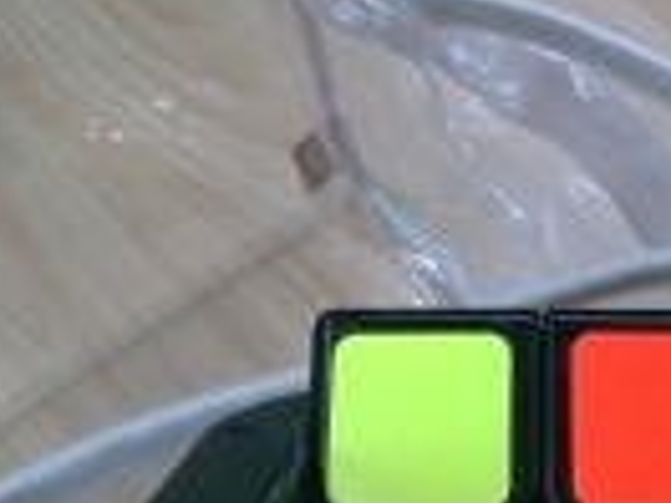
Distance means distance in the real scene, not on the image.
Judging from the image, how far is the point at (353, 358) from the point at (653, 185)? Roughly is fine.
~7 inches
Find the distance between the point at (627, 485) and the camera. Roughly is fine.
~3 inches
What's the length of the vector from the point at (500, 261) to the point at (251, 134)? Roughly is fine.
~5 inches
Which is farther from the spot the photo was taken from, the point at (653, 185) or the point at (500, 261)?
The point at (500, 261)
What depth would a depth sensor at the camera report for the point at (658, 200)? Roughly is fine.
~10 inches
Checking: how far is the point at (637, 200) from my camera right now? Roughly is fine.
~10 inches
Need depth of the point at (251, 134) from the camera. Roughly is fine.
~19 inches
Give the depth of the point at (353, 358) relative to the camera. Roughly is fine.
~4 inches
